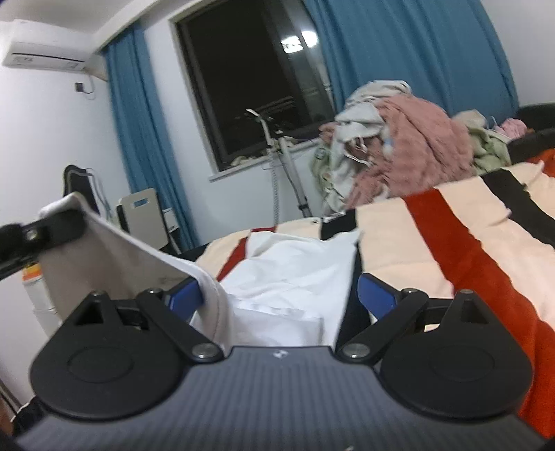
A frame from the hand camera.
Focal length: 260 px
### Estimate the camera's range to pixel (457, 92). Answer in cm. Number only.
129.0

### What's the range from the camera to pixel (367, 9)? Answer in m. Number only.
1.243

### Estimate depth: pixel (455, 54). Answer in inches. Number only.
47.4

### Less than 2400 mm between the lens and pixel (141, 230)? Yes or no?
yes

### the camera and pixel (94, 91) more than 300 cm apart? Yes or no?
no

